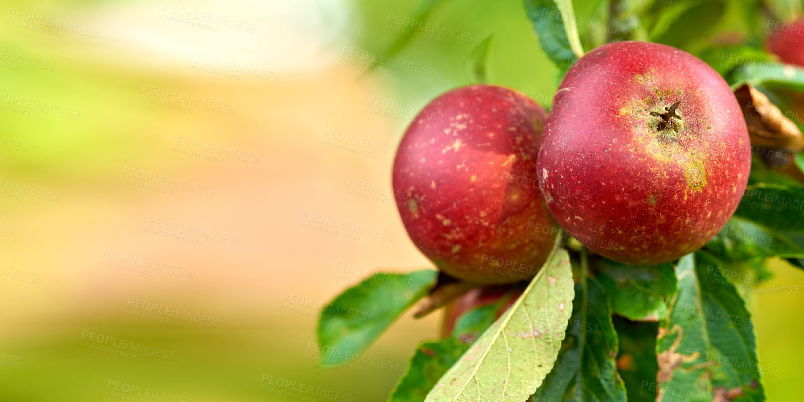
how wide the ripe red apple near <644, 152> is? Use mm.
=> About 70 mm.
